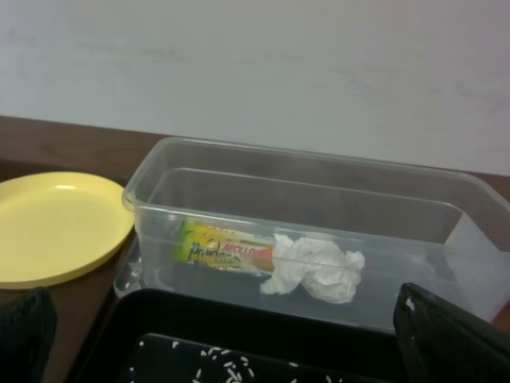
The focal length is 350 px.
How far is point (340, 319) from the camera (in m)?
0.284
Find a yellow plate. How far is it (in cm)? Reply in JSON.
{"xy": [40, 228], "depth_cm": 36.6}
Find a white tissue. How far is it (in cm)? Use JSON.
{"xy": [311, 264], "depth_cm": 26.0}
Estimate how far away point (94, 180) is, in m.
0.425
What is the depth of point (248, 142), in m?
0.616
